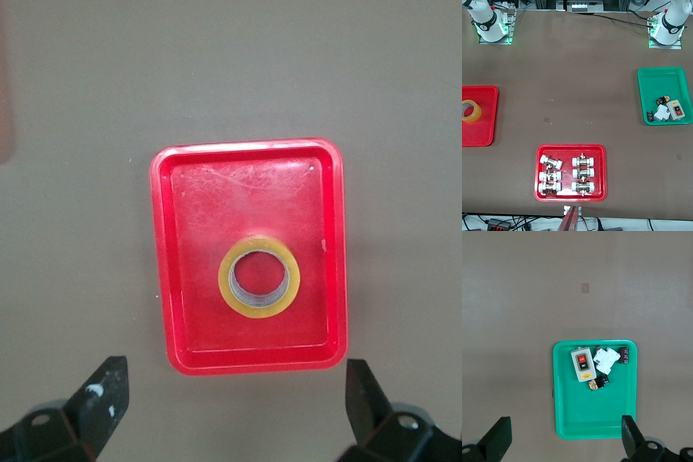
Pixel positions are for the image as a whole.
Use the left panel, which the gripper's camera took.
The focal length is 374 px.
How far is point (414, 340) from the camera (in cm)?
57.1
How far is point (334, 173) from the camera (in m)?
0.51
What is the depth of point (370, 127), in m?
0.53
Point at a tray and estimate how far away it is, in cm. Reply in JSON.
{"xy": [166, 288], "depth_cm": 53.2}
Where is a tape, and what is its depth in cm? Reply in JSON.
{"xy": [260, 277], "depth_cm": 56.0}
